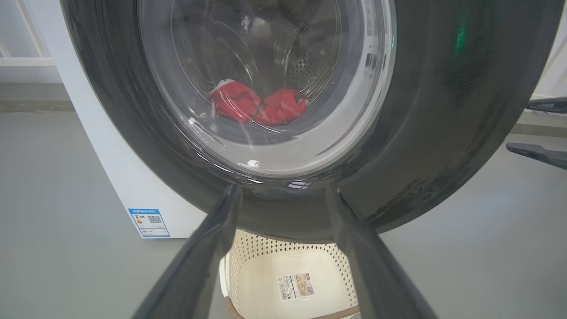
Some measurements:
* **farther of pixel (139, 84) and pixel (121, 211):** Pixel (121, 211).
* **pixel (106, 267) camera depth:** 0.514 m.
* **depth to pixel (167, 248):** 0.569 m.
* **camera-nearest of pixel (167, 187) and pixel (54, 31):** Pixel (54, 31).
* **pixel (169, 152) range from camera:** 0.360 m.
* **true distance pixel (54, 31) to pixel (167, 187):** 0.297 m.
* **line length pixel (139, 84) to pixel (121, 211):** 0.501 m.
* **estimated 3D distance, pixel (169, 152) to pixel (167, 248):** 0.335 m.
